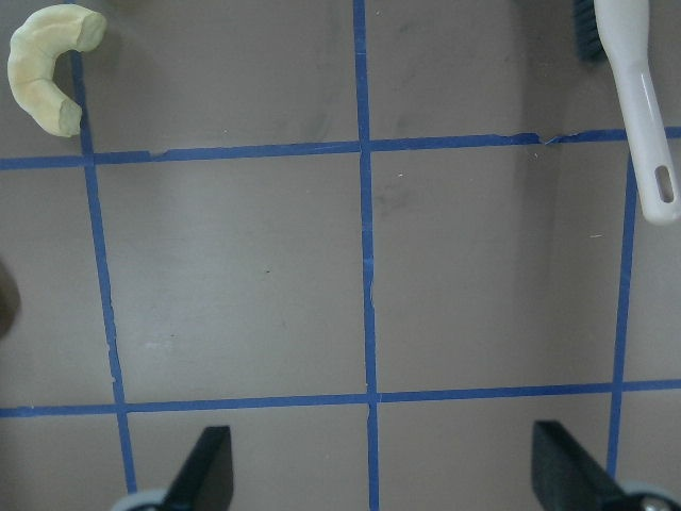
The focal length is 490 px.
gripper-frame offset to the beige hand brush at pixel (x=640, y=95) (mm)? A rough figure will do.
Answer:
The TCP reaches the beige hand brush at pixel (x=640, y=95) after a tool-frame translation of 209 millimetres right, 158 millimetres up and 220 millimetres forward.
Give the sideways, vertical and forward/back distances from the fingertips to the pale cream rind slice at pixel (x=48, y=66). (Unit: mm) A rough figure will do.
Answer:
Relative to the gripper's fingertips, the pale cream rind slice at pixel (x=48, y=66) is positioned 256 millimetres left, 191 millimetres up and 263 millimetres forward.
